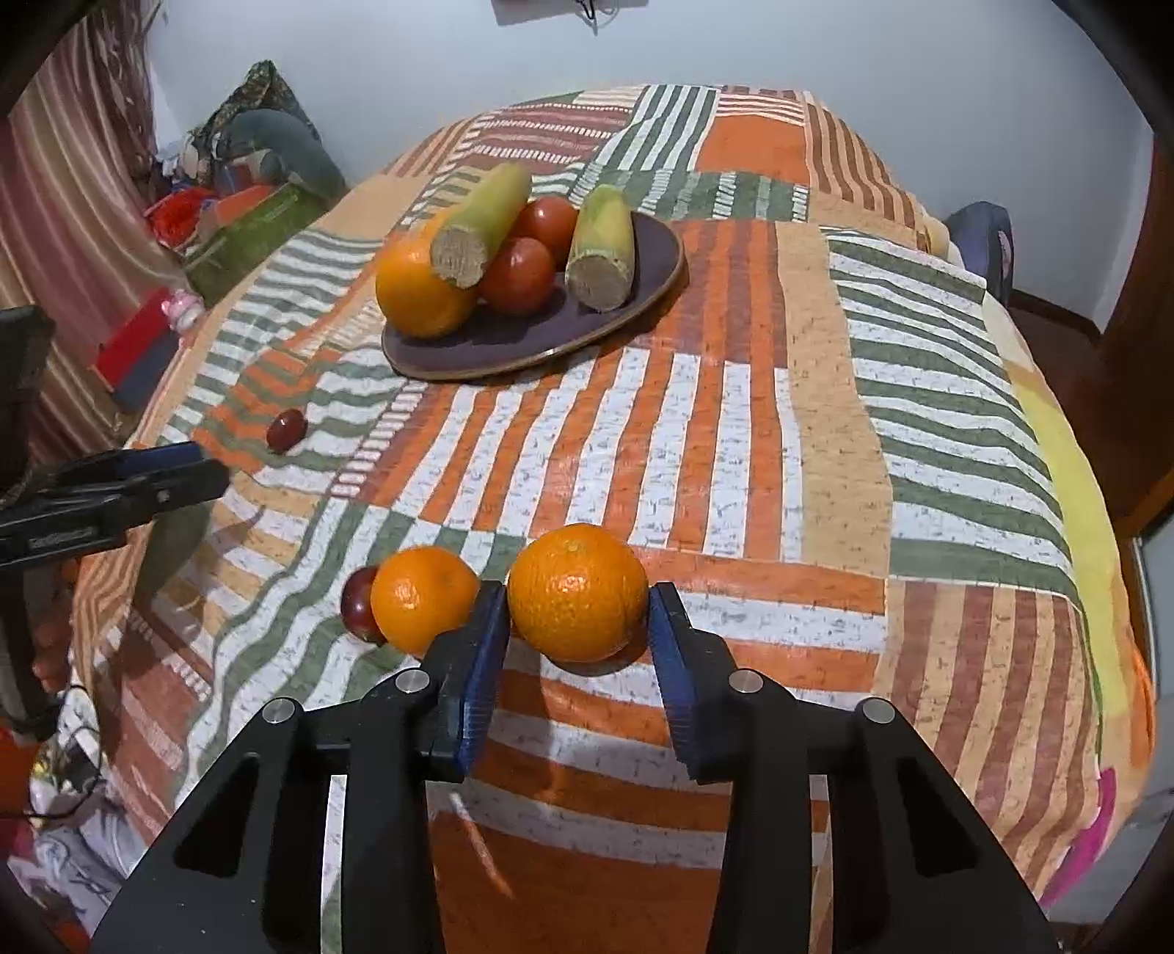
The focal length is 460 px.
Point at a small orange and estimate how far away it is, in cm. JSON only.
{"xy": [577, 591], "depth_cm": 10.5}
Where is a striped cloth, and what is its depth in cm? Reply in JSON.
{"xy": [837, 448], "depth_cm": 14.3}
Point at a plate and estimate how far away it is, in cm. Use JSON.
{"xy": [491, 343], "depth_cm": 24.3}
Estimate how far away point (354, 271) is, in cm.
37.5
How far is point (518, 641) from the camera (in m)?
0.126
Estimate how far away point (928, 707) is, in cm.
9.2
